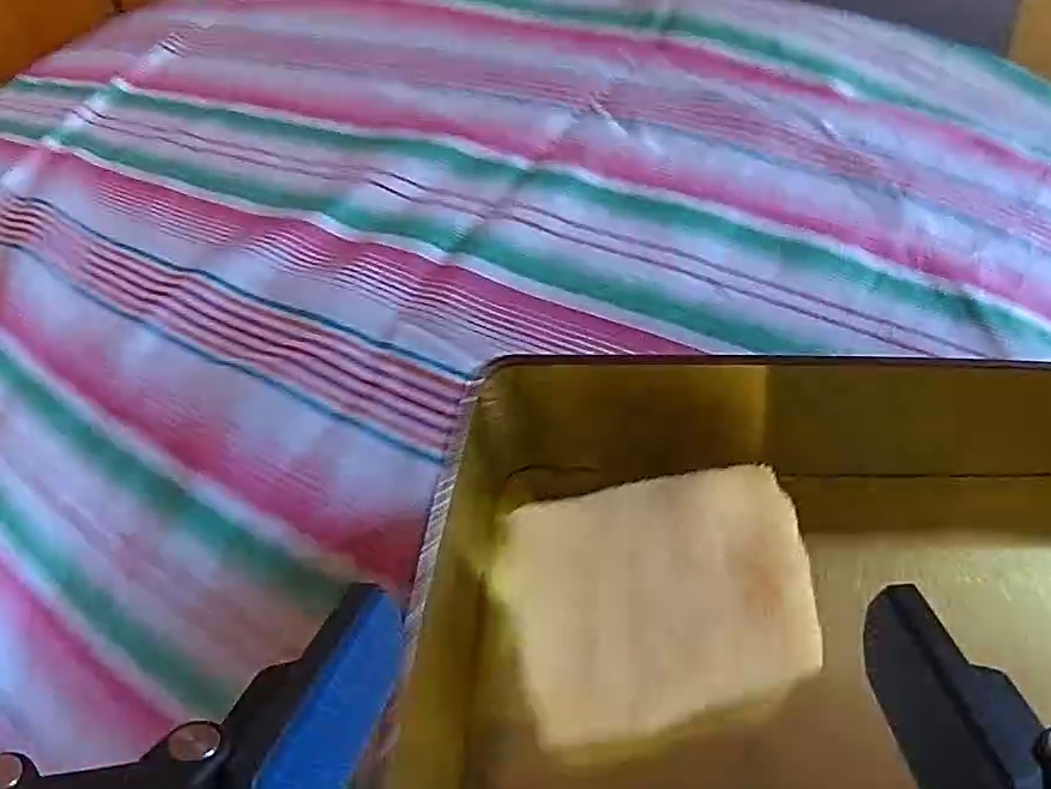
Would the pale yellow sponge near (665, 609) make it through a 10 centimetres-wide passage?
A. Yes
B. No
A
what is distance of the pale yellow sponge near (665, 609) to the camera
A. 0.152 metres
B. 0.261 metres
A
